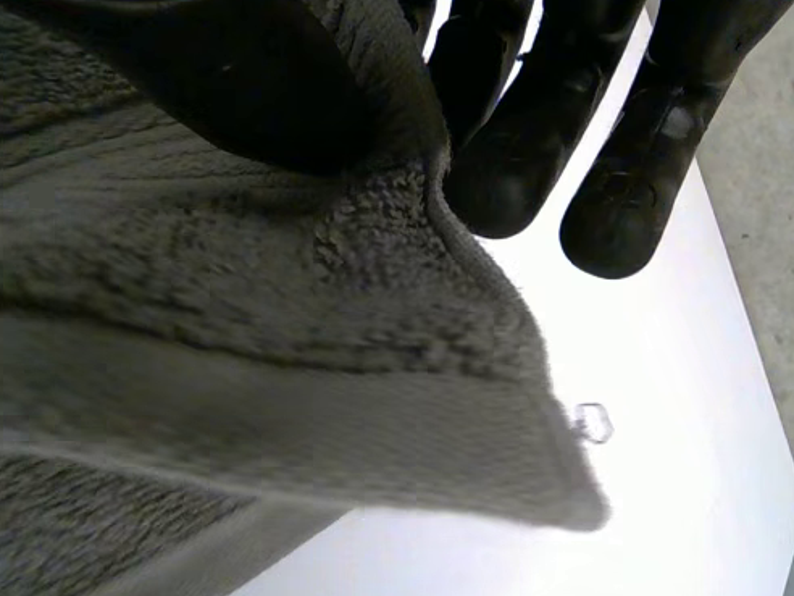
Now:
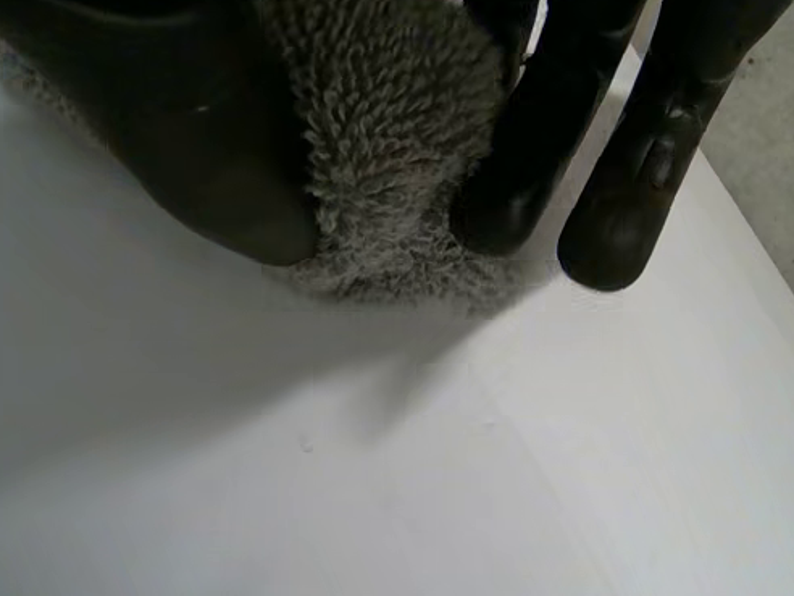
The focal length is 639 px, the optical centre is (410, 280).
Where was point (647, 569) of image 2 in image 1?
out of view
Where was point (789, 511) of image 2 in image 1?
[554, 534]
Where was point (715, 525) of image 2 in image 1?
[390, 560]
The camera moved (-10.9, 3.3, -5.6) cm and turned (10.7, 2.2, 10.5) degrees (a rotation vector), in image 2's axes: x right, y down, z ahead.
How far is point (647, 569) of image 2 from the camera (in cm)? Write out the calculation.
Match in image 1: out of view, so can't triangulate
Depth ≈ 19.4 cm
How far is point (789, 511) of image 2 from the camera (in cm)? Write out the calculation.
Match in image 1: (554, 534)
Lens distortion: small
Without the rotation = (554, 534) rotated by (-10.7, -2.2, -10.5) degrees = (600, 649)
Parallax in x = 600 − 789 = -189 px
Pixels from centre = 600 − 410 = 190 px
Depth = (focal length × move right − pixels from centre × move ahead) / parallax = (639 × (-10.9) − 190 × (-5.6)) / (-189) = (-6965.1 − (-1064)) / (-189) = -5901.1 / (-189) = 31.2 cm
